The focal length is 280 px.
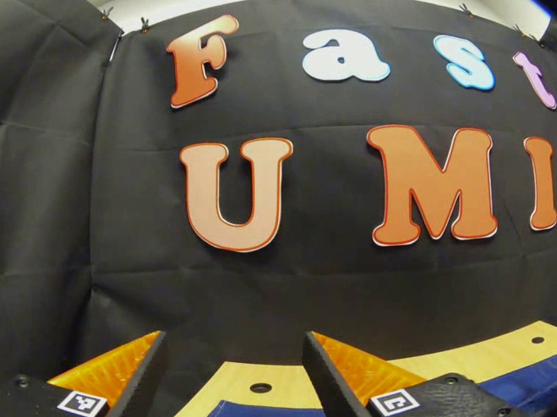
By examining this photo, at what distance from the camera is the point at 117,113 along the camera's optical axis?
67.1 cm

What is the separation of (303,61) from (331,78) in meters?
0.087

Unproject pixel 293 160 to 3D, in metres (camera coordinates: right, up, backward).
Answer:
(0.036, 0.119, -0.590)

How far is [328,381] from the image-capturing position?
0.311 ft

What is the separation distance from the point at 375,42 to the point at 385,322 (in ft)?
2.636

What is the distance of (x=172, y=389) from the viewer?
659 mm

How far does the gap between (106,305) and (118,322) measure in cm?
7.2

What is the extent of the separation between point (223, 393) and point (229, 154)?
0.681 meters

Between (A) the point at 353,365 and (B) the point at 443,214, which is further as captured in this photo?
(B) the point at 443,214

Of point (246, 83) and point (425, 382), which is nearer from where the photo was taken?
point (425, 382)

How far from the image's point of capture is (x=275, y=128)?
59.2 cm

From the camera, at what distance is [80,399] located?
0.162 feet

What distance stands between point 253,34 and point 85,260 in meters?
0.893

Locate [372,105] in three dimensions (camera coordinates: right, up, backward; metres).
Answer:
(0.220, 0.263, -0.546)

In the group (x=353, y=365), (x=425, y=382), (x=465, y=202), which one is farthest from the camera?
(x=465, y=202)

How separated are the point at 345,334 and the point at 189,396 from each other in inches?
22.90

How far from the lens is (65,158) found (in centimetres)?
57.6

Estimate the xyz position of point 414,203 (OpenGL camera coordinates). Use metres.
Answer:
(0.305, 0.016, -0.550)

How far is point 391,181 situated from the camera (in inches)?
21.42

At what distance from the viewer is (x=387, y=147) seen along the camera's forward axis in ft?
1.769

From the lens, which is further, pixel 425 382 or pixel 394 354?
pixel 394 354

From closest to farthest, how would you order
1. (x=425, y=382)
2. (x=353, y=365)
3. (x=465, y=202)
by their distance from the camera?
(x=425, y=382) → (x=353, y=365) → (x=465, y=202)

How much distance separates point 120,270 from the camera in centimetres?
66.5
